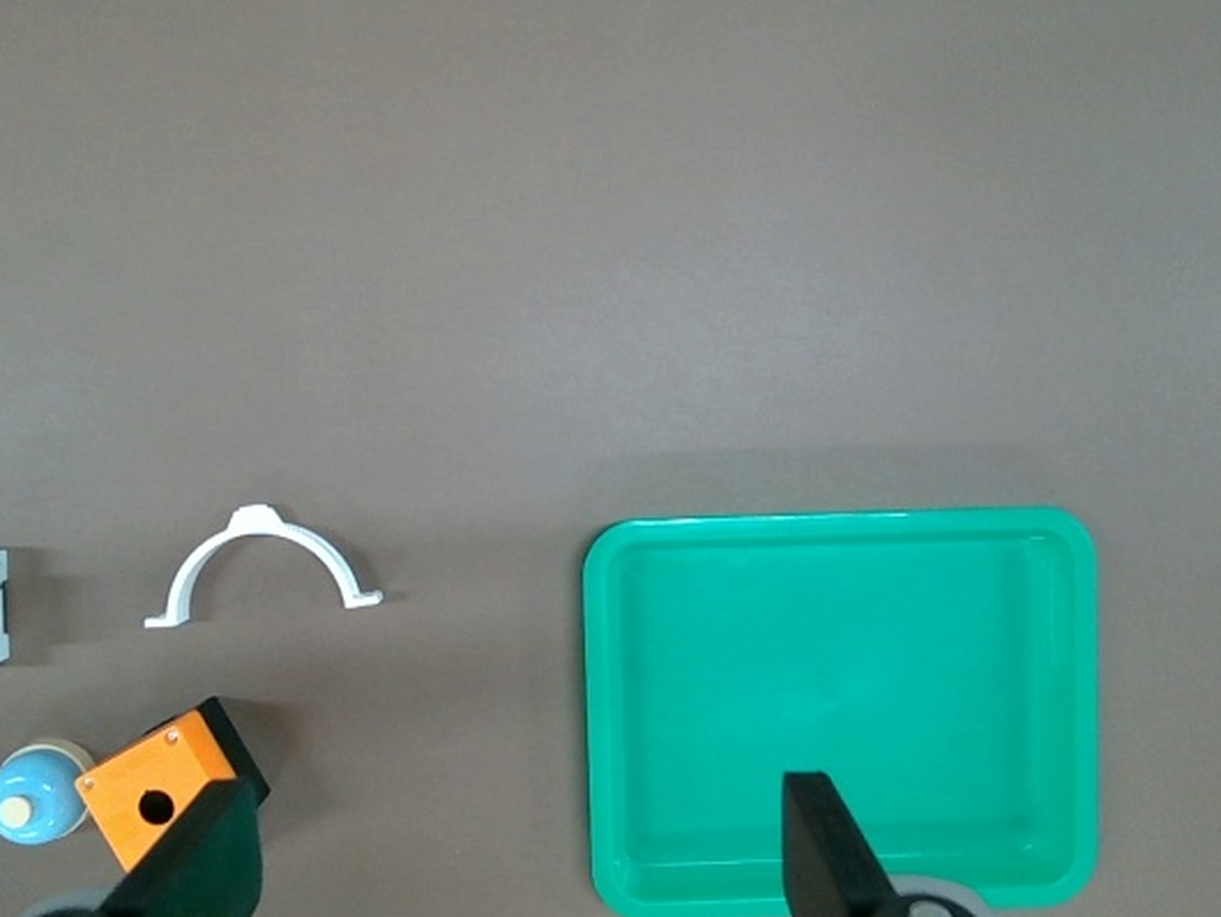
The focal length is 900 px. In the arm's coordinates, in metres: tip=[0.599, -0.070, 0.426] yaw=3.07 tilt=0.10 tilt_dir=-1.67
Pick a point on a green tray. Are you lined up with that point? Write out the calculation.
Green tray: at (616, 717)
Where the gripper would land: (555, 544)
Gap right in the image ≈ 0.038 m
Gap up in the image ≈ -0.113 m
Image right, in the arm's axes = (cos(yaw), sin(yaw)) = (cos(3.07), sin(3.07)) = (-0.997, 0.072)
Image up, in the arm's axes = (-sin(yaw), cos(yaw)) = (-0.072, -0.997)
Move = gap right × image right + gap up × image up = 0.038 × (-0.997, 0.072) + (-0.113) × (-0.072, -0.997) = (-0.030, 0.115) m
New position = tip + move = (0.599, -0.070) + (-0.030, 0.115) = (0.569, 0.045) m
Distance to move = √((-0.030)² + 0.115²) = 0.119 m
Lined up (within 0.02 m)? 0.119 ≥ 0.02, so no
